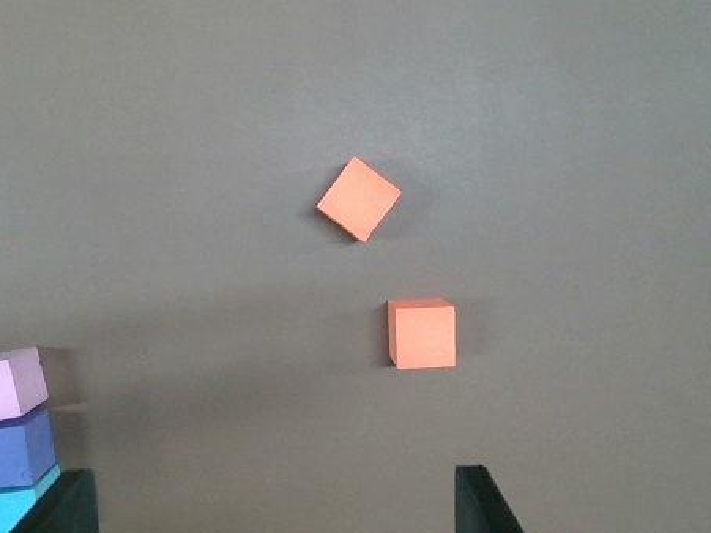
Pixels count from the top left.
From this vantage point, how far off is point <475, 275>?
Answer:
About 26.6 inches
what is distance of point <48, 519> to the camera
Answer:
About 4.7 inches
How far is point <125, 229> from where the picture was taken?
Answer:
About 25.3 inches
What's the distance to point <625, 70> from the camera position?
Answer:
About 26.2 inches
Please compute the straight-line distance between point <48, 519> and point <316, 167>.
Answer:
About 21.8 inches
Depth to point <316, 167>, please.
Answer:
About 25.7 inches
